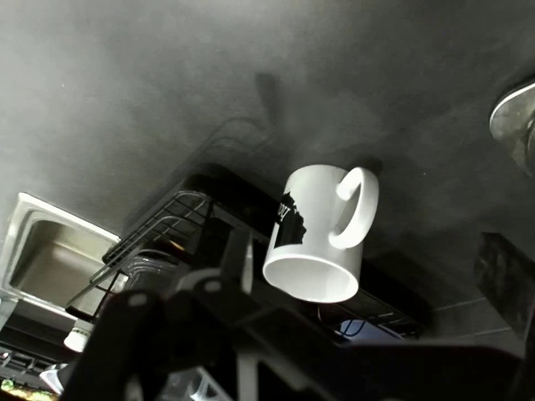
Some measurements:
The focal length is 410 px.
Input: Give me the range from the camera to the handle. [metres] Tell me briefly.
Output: 0.355 m or so.
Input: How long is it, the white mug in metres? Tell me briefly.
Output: 0.133 m.
